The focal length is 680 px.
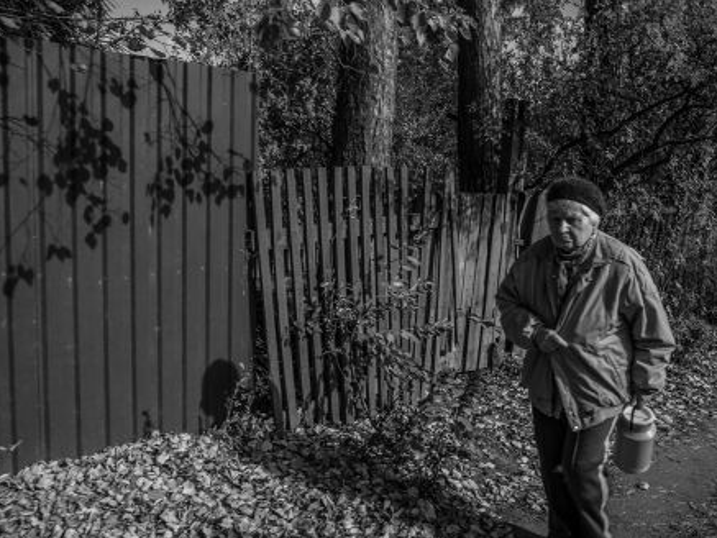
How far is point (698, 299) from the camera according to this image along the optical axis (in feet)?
25.6

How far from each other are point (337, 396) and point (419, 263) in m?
1.14

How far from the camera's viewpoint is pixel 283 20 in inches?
156

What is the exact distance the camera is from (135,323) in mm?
4022

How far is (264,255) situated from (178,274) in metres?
0.59

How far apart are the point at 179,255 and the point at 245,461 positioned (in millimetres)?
1336

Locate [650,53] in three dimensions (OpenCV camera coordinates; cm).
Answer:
(264, -195, 618)

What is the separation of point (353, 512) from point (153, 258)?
1.86 meters

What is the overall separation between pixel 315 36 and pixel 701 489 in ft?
19.1

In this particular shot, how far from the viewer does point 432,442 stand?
4.48 metres

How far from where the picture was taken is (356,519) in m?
3.78

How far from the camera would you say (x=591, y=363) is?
3248mm

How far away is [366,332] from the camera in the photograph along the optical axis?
15.8ft

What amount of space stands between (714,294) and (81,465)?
7.16 meters

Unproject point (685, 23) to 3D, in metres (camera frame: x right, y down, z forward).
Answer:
(2.99, -2.25, 6.25)

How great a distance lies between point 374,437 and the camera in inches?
174

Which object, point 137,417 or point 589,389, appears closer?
point 589,389

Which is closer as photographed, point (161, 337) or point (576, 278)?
point (576, 278)

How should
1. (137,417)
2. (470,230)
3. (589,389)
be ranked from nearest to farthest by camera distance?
(589,389), (137,417), (470,230)

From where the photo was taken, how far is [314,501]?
3.90 m

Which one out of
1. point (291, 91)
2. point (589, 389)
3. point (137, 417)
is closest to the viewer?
point (589, 389)

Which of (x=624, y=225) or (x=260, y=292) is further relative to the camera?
(x=624, y=225)

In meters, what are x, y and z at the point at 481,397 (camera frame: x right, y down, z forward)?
(1.02, 1.07, 5.73)
